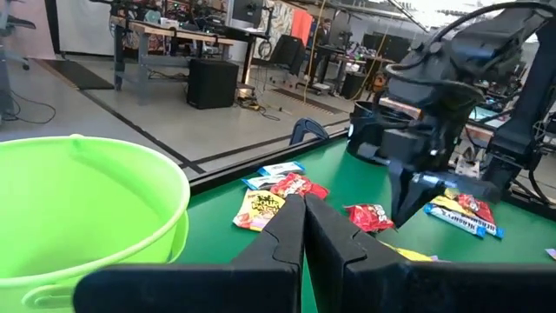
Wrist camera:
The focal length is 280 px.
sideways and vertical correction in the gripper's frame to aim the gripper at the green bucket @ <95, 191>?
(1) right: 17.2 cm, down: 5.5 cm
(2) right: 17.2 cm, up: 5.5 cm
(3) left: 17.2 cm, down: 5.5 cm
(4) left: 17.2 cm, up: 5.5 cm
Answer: 3
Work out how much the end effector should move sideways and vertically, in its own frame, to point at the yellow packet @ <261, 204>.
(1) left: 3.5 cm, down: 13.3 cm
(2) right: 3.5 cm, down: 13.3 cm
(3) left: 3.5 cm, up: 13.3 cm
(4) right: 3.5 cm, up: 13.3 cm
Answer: 1
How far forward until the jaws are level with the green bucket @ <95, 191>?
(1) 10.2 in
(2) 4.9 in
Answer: 2
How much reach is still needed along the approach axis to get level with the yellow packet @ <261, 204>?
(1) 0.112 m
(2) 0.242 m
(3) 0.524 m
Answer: 2
